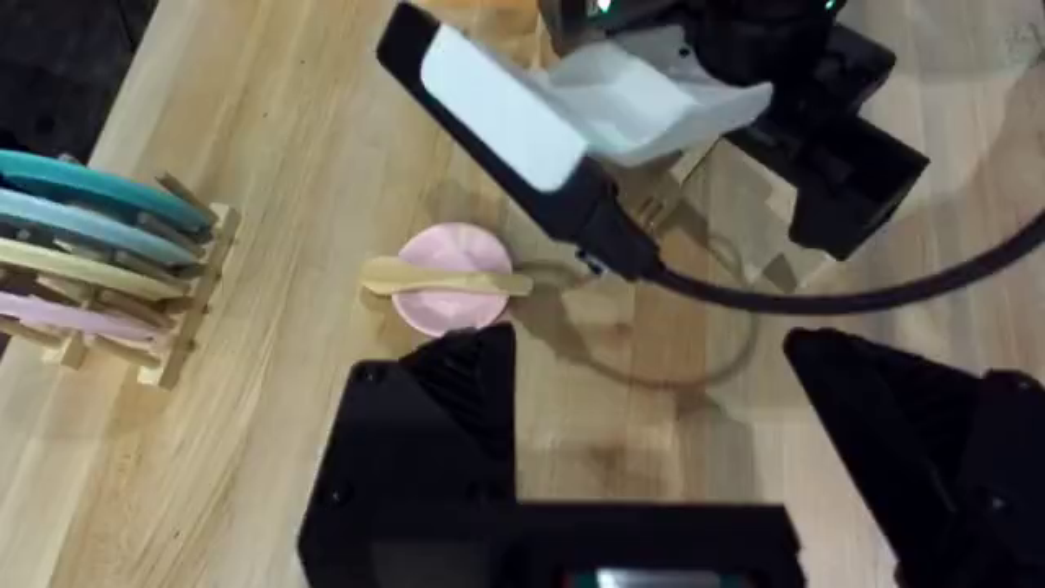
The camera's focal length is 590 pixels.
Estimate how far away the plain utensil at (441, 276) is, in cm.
37.7
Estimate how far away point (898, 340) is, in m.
0.366
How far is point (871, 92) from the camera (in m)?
0.269
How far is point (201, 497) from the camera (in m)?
0.353
